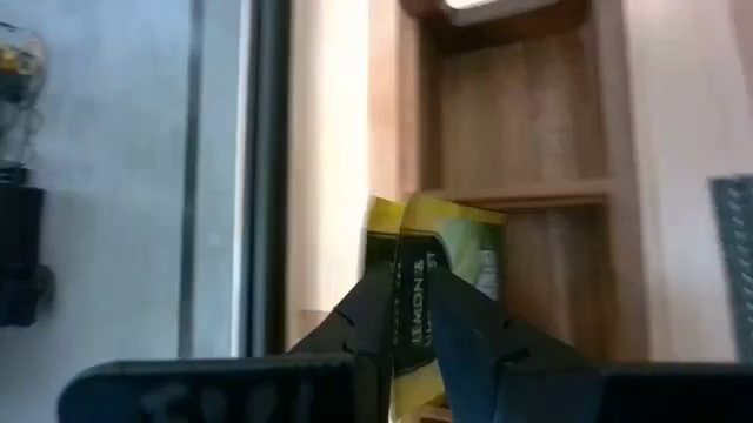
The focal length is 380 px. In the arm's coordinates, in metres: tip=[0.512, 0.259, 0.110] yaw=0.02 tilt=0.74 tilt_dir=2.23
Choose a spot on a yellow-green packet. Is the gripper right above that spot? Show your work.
Yellow-green packet: at (453, 254)
Spot straight below the gripper: (414, 281)
Error right in the picture ≈ 0.005 m
Error up in the picture ≈ 0.010 m
Picture right, in the arm's axes = (cos(yaw), sin(yaw)) = (cos(0.02), sin(0.02)) = (1.000, 0.020)
Picture up, in the arm's axes = (-sin(yaw), cos(yaw)) = (-0.020, 1.000)
Move = error right · picture right + error up · picture up = 0.005 · (1.000, 0.020) + 0.010 · (-0.020, 1.000) = (0.005, 0.010) m
Goal = tip + move = (0.512, 0.259) + (0.005, 0.010) = (0.517, 0.269) m
Distance to move = √(0.005² + 0.010²) = 0.011 m
Lined up (within 0.02 m)? 0.011 < 0.02, so yes
